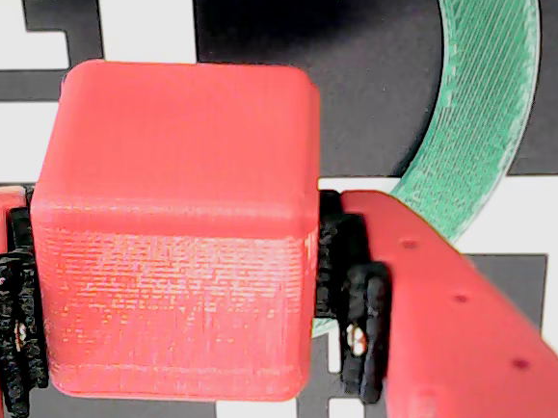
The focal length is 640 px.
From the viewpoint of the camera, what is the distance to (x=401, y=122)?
0.07 meters

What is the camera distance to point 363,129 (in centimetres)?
7.3

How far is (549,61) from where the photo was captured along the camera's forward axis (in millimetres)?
67

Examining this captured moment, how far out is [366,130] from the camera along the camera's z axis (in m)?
0.07

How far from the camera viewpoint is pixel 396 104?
0.234 ft

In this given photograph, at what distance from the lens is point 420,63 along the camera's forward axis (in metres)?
0.07

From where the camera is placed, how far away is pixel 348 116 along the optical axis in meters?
0.07
